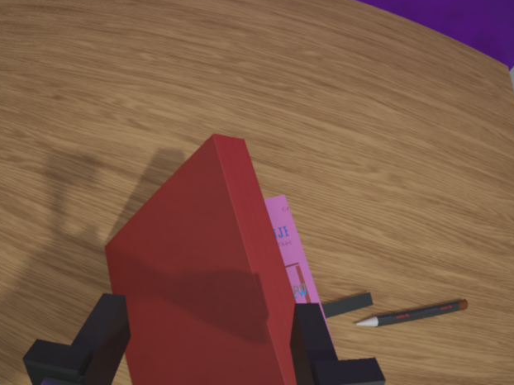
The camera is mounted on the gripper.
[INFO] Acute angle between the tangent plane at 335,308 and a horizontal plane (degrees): 0
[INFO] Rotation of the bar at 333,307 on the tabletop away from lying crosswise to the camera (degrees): 13
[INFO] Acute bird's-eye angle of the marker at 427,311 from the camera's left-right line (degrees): 4
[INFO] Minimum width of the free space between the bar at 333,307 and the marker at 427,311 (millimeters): 12
